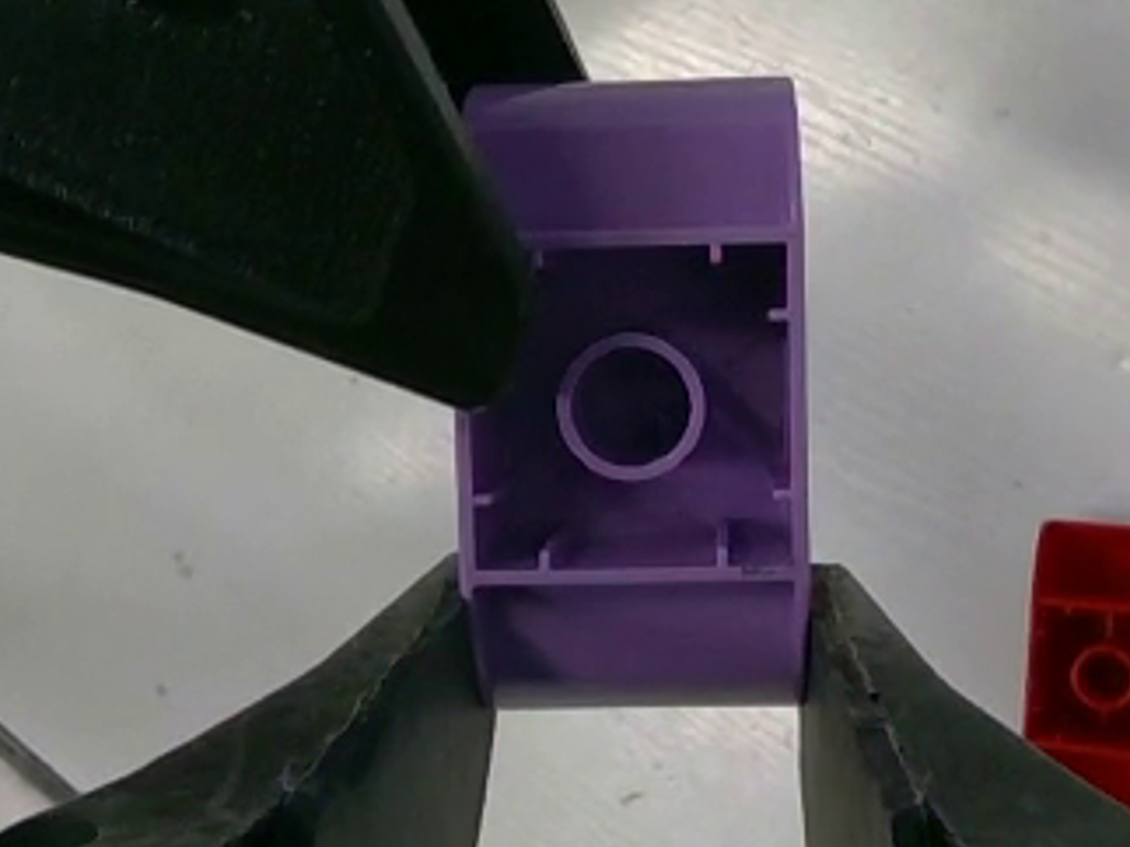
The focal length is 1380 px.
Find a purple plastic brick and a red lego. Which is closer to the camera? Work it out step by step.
Purple plastic brick: pixel (634, 481), depth ≈ 12.4 cm
Red lego: pixel (1107, 652), depth ≈ 28.6 cm
Compare the depths: 12.4 < 28.6
Answer: purple plastic brick
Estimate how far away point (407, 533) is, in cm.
40.6
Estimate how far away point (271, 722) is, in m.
0.10
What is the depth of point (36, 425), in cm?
45.4
